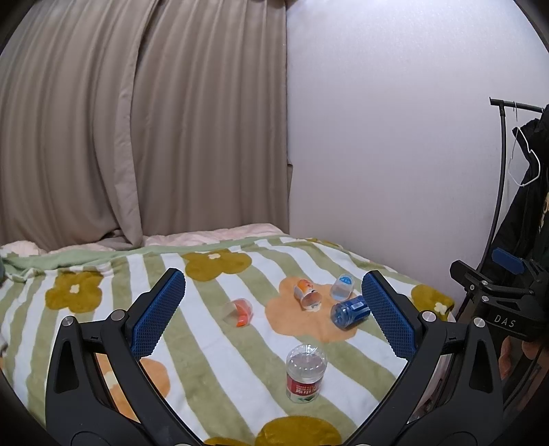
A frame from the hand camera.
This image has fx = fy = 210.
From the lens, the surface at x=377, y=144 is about 76.0 centimeters away.
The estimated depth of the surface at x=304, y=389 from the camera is 23.9 centimeters.
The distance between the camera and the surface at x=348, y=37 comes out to 77.1 centimeters.
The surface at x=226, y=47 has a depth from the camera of 100.8 centimeters.
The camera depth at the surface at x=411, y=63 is 54.4 centimeters.
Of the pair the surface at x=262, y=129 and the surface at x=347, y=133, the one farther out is the surface at x=262, y=129.
